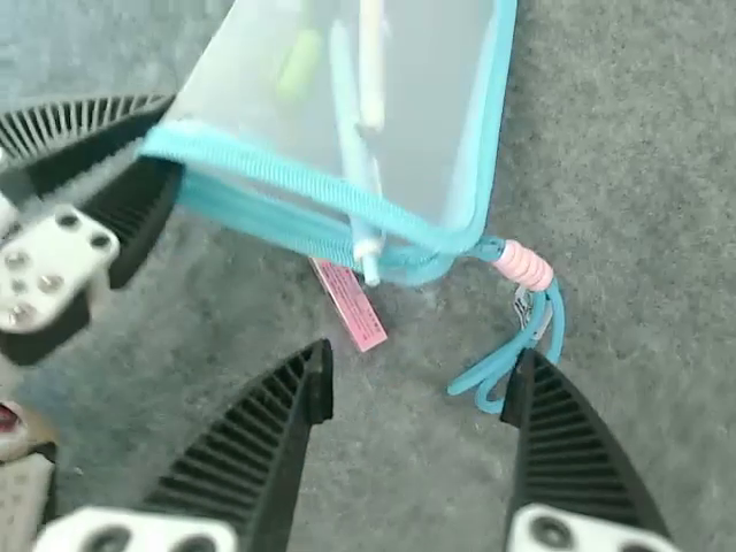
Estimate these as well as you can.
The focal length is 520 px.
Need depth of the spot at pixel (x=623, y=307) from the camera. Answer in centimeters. 29.0 centimeters.
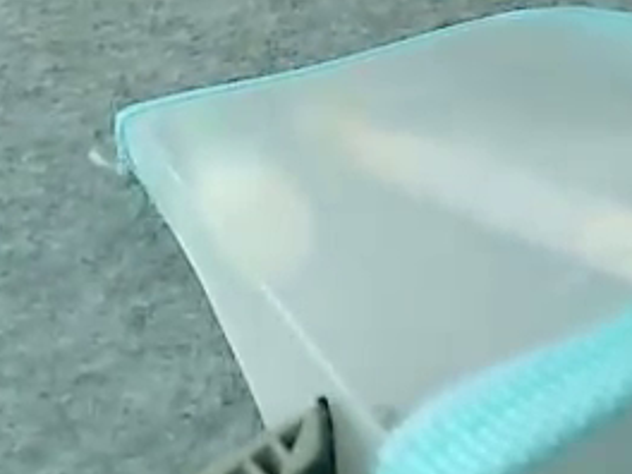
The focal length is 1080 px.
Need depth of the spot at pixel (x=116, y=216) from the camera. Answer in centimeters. 29.4 centimeters.
